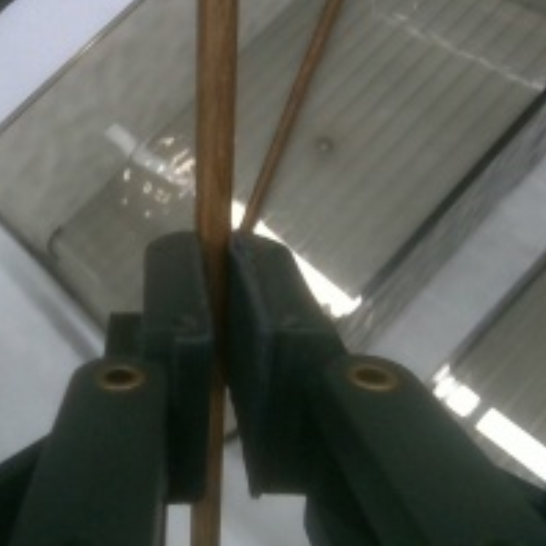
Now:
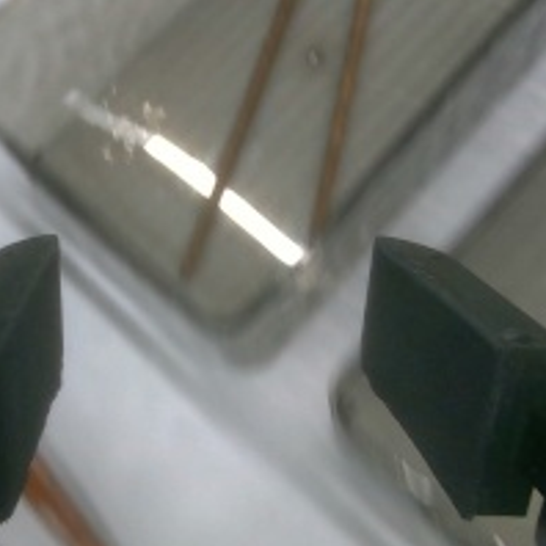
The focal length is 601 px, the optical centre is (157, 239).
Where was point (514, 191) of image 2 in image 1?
[519, 291]
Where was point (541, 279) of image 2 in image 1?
[545, 384]
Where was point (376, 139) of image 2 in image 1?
[383, 231]
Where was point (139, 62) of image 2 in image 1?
[155, 144]
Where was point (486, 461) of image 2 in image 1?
on the gripper
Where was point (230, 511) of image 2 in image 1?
out of view
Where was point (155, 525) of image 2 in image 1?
out of view
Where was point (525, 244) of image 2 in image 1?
[529, 346]
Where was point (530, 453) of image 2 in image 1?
on the gripper
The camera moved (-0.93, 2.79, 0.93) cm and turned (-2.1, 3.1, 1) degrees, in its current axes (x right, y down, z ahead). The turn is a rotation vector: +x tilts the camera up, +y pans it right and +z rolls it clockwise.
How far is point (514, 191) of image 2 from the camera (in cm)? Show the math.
Same point in image 1: (519, 291)
Lens distortion: small
Without the rotation = (519, 291) rotated by (2.1, -3.1, -1) degrees = (476, 262)
Disparity in y = 262 − 191 = 71 px
Pixels from centre = 262 − 239 = 23 px
Depth = (focal length × move down − pixels from centre × move ahead) ÷ disparity = (601 × 2.79 − 23 × 0.93) ÷ 71 = (1676.79 − 21.39) ÷ 71 = 1655.4 ÷ 71 = 23.3 cm
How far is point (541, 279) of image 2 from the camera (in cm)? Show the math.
Same point in image 1: (545, 384)
Lens distortion: small
Without the rotation = (545, 384) rotated by (2.1, -3.1, -1) degrees = (500, 350)
Disparity in y = 350 − 279 = 71 px
Pixels from centre = 350 − 239 = 111 px
Depth = (focal length × move down − pixels from centre × move ahead) ÷ disparity = (601 × 2.79 − 111 × 0.93) ÷ 71 = (1676.79 − 103.23) ÷ 71 = 1573.56 ÷ 71 = 22.2 cm
